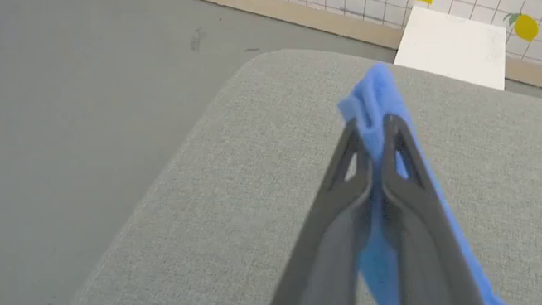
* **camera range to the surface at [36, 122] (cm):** 93.7
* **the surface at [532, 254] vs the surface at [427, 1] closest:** surface at [532, 254]
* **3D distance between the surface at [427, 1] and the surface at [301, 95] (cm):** 59.2
